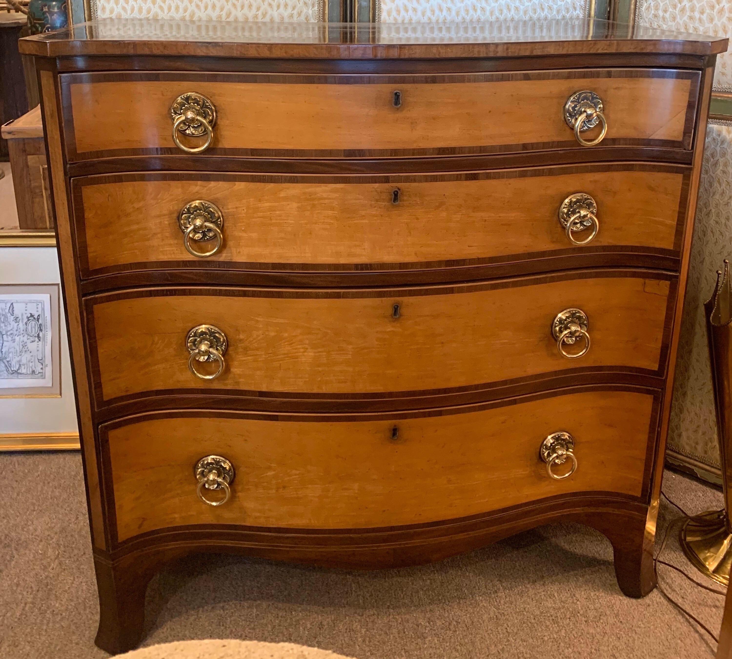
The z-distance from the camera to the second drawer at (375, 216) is 6.2 feet.
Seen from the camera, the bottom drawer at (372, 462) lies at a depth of 6.7 feet.
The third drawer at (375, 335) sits 6.4 feet from the camera.
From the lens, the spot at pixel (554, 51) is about 6.1 feet away.
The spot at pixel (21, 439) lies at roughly 9.1 feet from the camera.
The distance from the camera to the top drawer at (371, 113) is 6.0 feet.
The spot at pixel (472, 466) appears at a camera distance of 6.8 feet.
